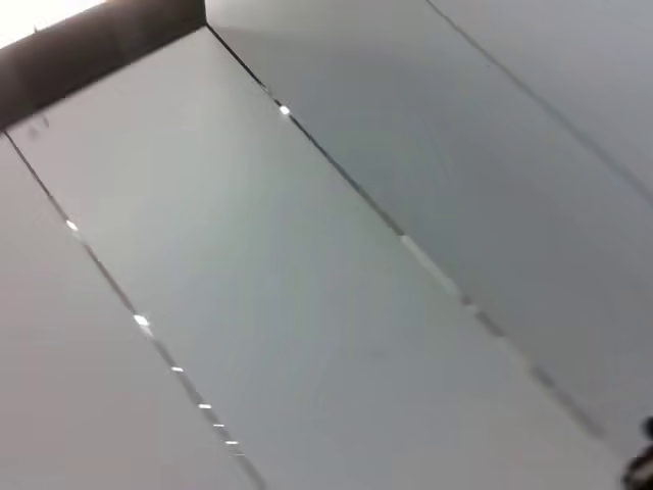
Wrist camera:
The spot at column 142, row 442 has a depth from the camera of 82.6 cm.
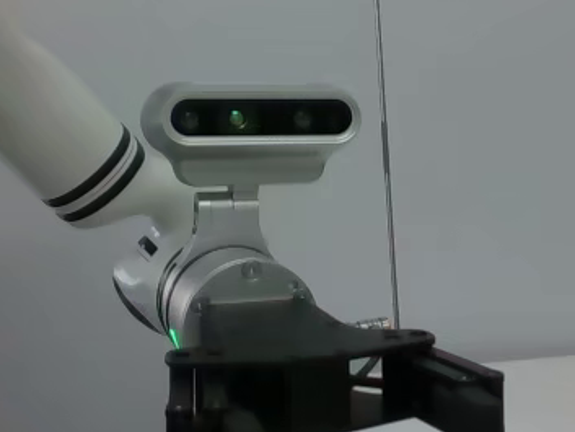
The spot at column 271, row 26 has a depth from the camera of 82.7 cm.
